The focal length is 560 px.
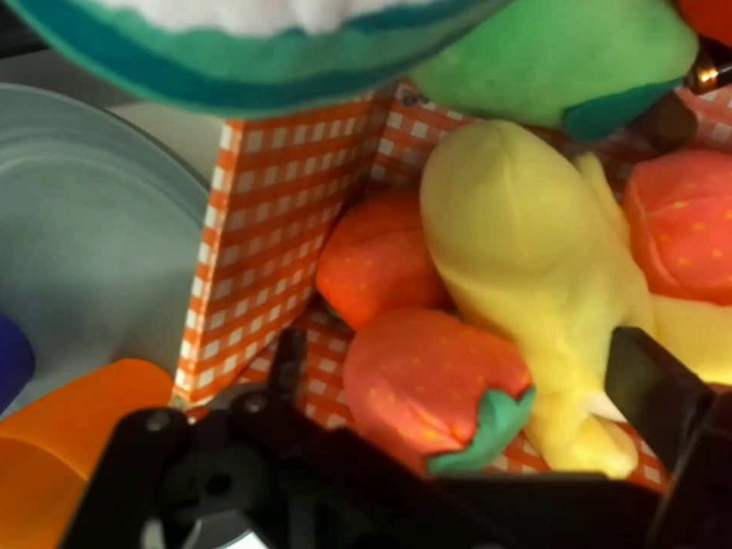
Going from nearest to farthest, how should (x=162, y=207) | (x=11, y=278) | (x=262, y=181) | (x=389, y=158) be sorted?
(x=262, y=181)
(x=389, y=158)
(x=162, y=207)
(x=11, y=278)

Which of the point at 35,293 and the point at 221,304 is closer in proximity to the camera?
the point at 221,304

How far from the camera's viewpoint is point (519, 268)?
0.141 metres

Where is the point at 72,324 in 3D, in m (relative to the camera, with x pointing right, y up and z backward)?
(-0.156, -0.027, -0.292)

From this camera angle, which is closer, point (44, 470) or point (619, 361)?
point (619, 361)

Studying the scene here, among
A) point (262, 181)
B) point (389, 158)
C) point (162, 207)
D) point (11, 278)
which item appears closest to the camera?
point (262, 181)

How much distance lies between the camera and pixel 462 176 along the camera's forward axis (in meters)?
0.147

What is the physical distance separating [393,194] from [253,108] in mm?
114

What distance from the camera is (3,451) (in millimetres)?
239

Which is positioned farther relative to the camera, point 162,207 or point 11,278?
point 11,278

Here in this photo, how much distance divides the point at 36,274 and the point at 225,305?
182 mm

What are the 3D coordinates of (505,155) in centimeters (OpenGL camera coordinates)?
(3.5, 3.0, -14.2)

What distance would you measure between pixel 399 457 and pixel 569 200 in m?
0.080

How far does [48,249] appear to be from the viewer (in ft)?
0.907

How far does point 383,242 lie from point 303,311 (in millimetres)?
51

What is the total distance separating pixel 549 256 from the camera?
139mm

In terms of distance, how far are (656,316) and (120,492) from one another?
131mm

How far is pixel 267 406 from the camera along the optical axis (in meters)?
0.114

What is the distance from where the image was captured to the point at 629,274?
0.476ft

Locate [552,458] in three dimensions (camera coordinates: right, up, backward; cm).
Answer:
(5.6, -5.5, -17.0)

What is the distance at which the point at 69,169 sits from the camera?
0.253 meters

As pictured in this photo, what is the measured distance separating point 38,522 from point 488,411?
22.8cm

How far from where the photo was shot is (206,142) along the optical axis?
239mm
